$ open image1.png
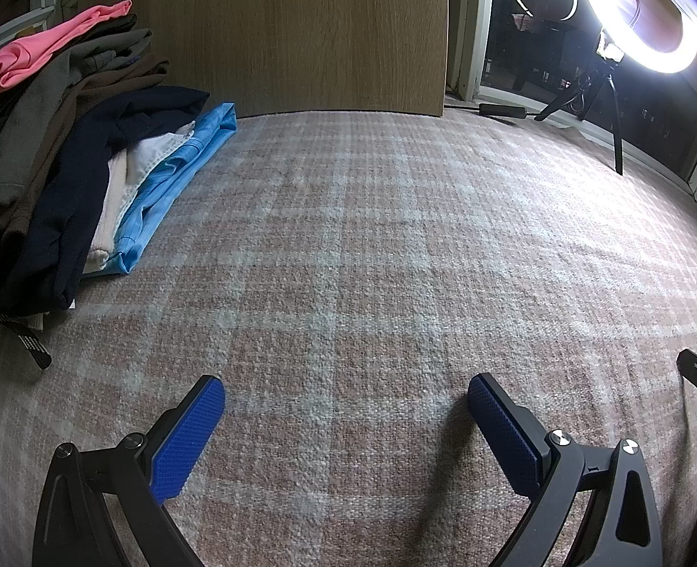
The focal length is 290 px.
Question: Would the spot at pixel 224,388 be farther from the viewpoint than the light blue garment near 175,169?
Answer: no

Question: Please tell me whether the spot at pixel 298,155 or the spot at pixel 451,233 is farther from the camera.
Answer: the spot at pixel 298,155

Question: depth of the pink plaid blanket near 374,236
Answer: 0.166 metres

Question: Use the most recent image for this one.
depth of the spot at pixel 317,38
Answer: 0.236 metres

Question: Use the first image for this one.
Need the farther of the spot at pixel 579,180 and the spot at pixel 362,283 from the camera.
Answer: the spot at pixel 579,180

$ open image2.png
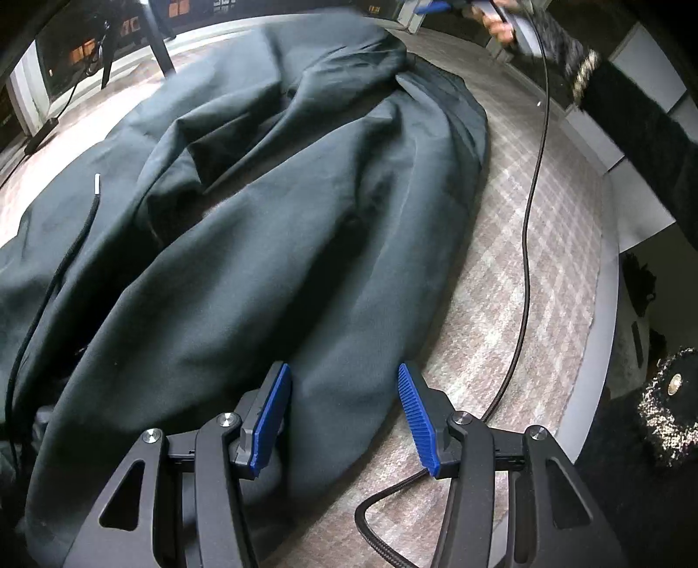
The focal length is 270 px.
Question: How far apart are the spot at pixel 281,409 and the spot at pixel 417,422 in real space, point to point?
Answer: 0.053 metres

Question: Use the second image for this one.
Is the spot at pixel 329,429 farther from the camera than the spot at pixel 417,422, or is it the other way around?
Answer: the spot at pixel 329,429

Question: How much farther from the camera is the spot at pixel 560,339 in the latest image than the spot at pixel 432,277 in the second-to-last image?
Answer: 0.046 metres

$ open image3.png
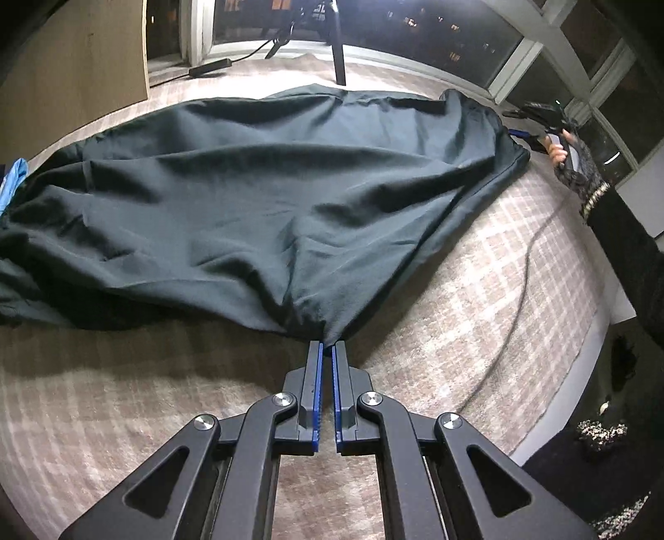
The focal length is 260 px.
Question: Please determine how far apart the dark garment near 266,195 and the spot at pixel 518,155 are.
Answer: 0.463 metres

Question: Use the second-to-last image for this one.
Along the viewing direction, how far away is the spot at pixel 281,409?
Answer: 0.098 metres

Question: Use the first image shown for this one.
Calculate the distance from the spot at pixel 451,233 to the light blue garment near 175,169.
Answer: 0.206 metres

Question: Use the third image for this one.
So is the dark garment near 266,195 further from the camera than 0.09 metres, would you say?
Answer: yes

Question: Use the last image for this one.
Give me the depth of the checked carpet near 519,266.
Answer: 0.262 metres

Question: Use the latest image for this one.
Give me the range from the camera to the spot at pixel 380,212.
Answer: 0.200 metres

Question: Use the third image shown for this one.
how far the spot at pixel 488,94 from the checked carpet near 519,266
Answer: 0.750 metres

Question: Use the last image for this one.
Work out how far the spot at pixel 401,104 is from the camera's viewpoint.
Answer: 0.297 metres

